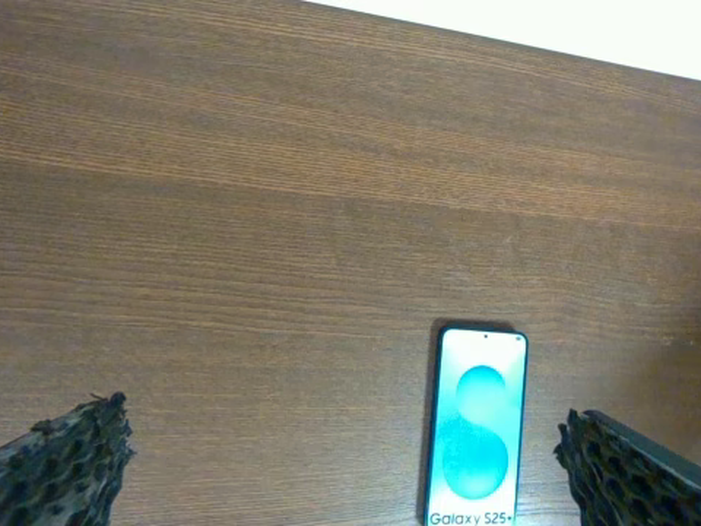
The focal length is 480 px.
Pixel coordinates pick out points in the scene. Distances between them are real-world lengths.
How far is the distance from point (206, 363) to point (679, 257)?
42.7cm

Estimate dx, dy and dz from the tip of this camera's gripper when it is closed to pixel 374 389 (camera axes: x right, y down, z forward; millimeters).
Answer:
(18, 62, 264)

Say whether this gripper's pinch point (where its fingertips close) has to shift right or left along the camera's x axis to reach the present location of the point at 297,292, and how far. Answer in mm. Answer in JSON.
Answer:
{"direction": "left", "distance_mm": 39}

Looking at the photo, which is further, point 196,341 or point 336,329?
point 336,329

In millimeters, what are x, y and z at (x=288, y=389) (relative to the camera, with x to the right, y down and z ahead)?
(-45, 92, 344)

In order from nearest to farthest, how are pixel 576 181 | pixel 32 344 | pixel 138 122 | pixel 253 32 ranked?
pixel 32 344
pixel 138 122
pixel 253 32
pixel 576 181

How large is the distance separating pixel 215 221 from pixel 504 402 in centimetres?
26.1

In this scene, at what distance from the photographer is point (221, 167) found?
34.3cm

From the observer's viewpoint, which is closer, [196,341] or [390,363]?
[196,341]

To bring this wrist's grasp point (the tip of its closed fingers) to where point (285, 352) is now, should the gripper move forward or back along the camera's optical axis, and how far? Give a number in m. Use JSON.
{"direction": "forward", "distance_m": 0.250}

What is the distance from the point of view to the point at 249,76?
35.1 centimetres

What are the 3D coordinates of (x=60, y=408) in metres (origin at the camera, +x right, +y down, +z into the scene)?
(-0.189, 0.095, 0.309)

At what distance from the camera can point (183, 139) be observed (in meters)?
0.338

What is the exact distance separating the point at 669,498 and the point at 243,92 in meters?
0.348

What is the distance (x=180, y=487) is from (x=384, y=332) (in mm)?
179

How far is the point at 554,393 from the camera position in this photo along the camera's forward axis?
1.296 feet

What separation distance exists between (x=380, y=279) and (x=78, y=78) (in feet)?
0.836

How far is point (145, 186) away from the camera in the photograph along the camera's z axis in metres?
0.330

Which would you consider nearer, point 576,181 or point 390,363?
point 390,363

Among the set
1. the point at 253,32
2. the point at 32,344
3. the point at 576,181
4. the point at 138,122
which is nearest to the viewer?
the point at 32,344

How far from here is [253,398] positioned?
1.108ft

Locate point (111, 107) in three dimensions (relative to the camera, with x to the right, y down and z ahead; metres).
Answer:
(-0.165, -0.108, 0.328)

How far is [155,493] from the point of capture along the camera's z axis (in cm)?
31.9

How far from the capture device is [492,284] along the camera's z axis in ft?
1.272

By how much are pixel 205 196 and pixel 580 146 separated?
321mm

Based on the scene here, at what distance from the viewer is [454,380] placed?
36.4 cm

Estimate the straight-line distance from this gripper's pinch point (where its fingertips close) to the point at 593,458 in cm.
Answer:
4.6
